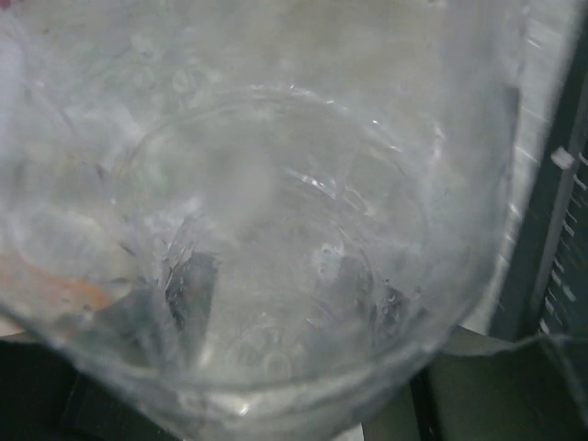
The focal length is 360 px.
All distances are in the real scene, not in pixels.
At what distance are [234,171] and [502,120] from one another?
24.0 centimetres

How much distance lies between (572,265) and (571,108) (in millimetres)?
144

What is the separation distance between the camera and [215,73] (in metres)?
0.342

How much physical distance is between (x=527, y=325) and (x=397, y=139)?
174 millimetres

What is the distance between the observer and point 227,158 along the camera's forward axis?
1.020 ft

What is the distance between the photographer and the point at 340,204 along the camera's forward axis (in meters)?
0.284

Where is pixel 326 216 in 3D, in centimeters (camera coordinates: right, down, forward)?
(2.6, -0.5, 28.2)

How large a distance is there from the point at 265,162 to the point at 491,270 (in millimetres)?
200

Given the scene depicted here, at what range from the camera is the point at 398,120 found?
0.305 metres

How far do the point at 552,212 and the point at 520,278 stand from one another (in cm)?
6.3

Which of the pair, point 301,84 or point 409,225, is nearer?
point 409,225

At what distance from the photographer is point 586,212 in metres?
0.281

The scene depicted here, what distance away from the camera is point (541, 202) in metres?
0.291

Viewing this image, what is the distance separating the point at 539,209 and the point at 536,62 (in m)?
0.147

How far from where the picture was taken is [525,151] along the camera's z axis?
0.304m

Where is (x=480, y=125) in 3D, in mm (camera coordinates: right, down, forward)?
(163, -84, 310)

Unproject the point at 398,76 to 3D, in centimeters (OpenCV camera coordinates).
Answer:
(9.4, -13.0, 31.9)

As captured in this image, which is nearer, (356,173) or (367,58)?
(356,173)

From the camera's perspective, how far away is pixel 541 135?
307mm

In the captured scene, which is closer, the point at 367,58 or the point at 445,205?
the point at 445,205

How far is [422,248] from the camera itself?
0.884 feet
